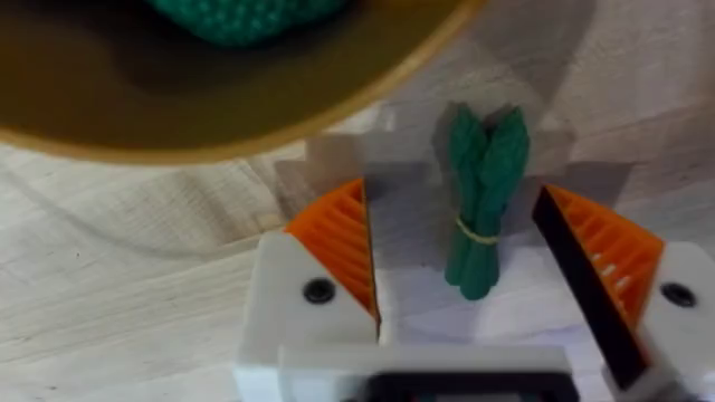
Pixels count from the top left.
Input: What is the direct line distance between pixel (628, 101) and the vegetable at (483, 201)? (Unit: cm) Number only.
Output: 7.7
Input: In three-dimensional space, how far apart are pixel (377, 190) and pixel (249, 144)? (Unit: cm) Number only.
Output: 12.4
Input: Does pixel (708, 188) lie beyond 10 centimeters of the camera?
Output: Yes
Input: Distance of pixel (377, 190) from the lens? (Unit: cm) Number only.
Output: 19.9
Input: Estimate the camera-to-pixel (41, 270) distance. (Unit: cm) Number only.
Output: 21.9
